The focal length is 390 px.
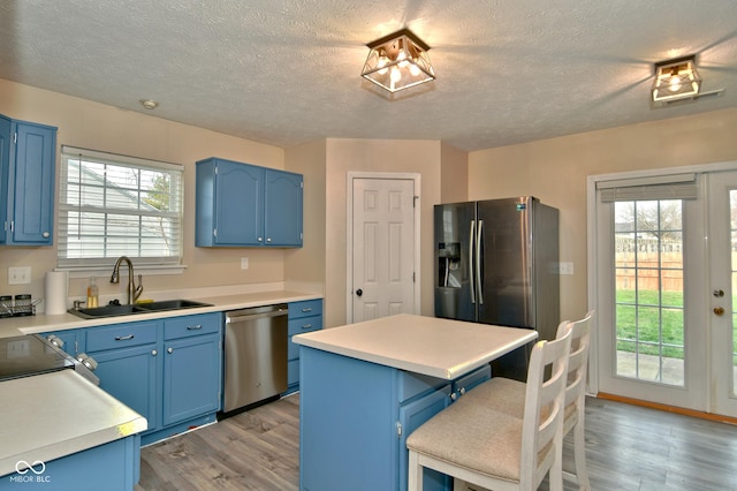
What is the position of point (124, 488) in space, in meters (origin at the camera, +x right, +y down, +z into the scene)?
(-0.59, 0.59, 0.96)

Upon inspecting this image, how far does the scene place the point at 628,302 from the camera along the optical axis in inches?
139

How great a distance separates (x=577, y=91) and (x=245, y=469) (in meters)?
3.28

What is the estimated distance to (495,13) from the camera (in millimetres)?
1854

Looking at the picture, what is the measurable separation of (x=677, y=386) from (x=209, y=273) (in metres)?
4.17

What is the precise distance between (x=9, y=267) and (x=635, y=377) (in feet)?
16.0

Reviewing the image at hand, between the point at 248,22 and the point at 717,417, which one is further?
the point at 717,417

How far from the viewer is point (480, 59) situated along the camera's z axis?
7.54 ft

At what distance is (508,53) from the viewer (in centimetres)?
223

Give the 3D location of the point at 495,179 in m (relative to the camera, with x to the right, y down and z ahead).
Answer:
(1.38, -0.72, 4.27)

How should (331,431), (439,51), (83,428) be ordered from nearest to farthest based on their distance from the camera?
(83,428), (331,431), (439,51)

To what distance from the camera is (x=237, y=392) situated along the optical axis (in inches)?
123

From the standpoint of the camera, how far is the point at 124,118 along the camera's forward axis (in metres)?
3.11

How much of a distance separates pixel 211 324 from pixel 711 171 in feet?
13.5

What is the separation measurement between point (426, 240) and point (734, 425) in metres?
2.77

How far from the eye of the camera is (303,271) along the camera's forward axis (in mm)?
4078

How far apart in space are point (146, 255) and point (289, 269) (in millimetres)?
1399

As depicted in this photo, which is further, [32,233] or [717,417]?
[717,417]

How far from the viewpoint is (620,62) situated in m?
2.33

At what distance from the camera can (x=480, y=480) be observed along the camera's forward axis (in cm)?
140

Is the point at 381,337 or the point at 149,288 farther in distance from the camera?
the point at 149,288

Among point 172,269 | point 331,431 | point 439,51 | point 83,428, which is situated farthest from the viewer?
point 172,269

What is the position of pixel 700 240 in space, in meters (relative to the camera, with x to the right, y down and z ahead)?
(2.70, -0.04, 3.21)
